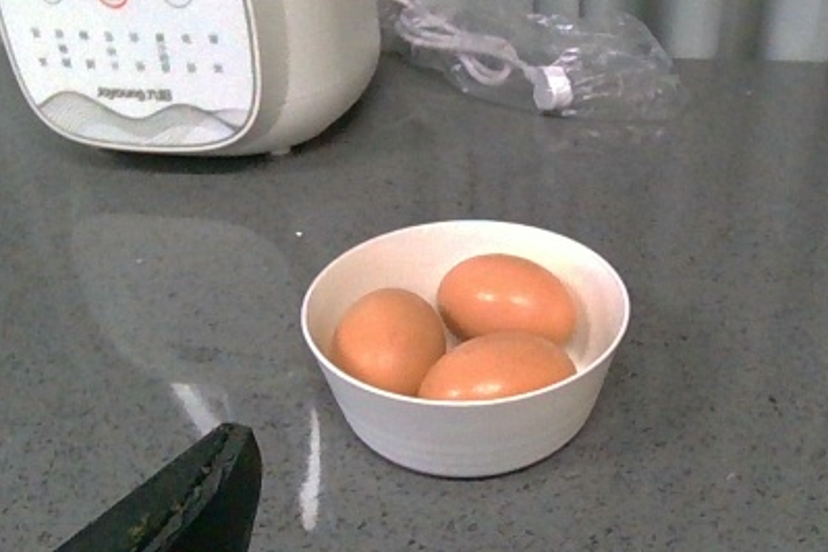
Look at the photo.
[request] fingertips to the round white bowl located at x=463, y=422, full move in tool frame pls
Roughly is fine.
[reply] Move 24 mm left, 106 mm down and 125 mm forward.
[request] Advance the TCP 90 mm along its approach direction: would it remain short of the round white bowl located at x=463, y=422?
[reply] Yep.
